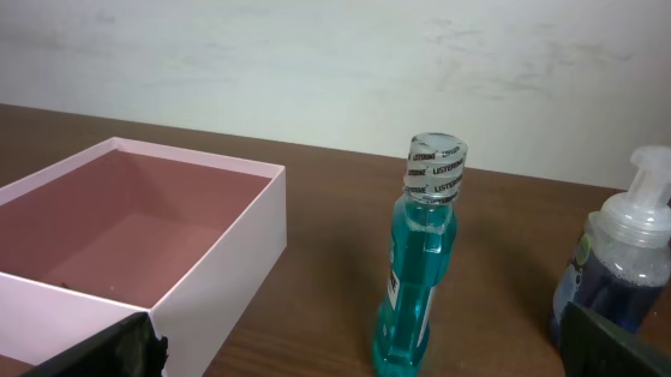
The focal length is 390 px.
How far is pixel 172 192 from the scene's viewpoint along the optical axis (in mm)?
415

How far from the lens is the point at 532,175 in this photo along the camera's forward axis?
0.596 metres

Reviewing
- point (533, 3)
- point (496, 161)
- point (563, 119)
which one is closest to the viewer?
point (533, 3)

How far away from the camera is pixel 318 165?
59.3cm

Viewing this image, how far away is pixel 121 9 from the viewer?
2.027 ft

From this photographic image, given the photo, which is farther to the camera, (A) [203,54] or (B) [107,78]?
(B) [107,78]

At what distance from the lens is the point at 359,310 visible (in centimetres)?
33.8

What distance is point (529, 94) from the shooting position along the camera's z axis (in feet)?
1.776

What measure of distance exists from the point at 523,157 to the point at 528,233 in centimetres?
17.1

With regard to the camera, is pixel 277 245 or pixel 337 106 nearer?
pixel 277 245

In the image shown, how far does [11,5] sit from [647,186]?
904 millimetres

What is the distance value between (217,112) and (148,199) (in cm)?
27.7

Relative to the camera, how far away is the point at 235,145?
0.641 metres

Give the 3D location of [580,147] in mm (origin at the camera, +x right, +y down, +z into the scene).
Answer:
(357, -60, 559)

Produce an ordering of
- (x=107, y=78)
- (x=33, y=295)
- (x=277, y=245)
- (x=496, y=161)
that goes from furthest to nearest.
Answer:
(x=107, y=78), (x=496, y=161), (x=277, y=245), (x=33, y=295)

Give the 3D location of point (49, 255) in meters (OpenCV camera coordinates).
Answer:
(-0.261, 0.061, 0.357)

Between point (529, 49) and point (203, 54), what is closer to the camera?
point (529, 49)

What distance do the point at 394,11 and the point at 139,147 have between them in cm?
36.9

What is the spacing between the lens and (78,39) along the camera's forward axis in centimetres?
65.8

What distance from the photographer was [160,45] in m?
0.631

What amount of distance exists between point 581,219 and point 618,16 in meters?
0.257

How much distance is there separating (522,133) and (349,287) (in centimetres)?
37.6

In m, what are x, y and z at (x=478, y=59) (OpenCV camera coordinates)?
(0.198, -0.179, 0.536)
